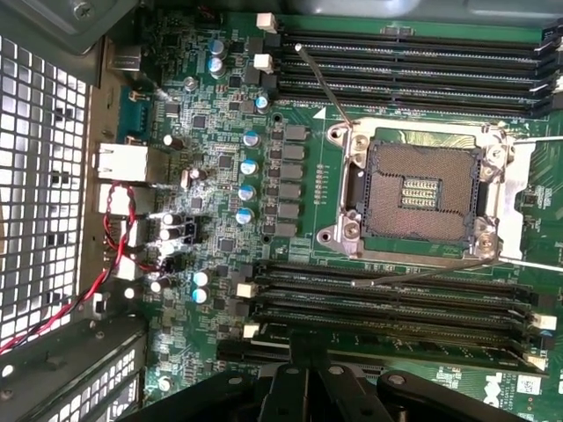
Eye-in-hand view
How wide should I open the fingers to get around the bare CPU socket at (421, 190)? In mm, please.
Somewhere near 59 millimeters.

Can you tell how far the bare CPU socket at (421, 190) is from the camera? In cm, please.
The bare CPU socket at (421, 190) sits about 18.4 centimeters away.

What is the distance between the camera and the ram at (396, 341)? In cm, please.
Roughly 18.1 centimeters.

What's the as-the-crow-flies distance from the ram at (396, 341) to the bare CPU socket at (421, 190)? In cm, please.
Estimated: 8.1 centimeters.

